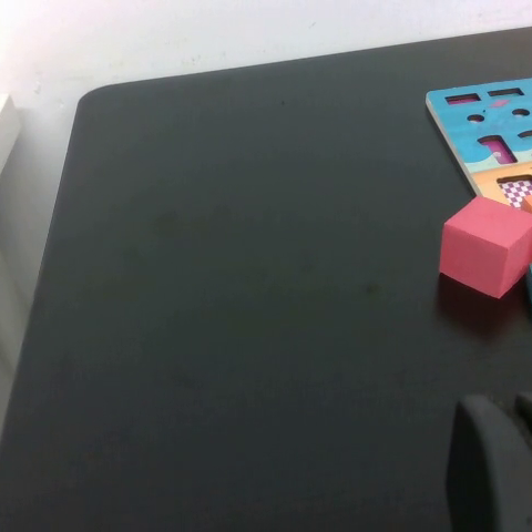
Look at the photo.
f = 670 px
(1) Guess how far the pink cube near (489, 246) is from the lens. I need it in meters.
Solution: approximately 0.347 meters
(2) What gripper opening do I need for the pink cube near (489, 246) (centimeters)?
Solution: approximately 5.0 centimeters
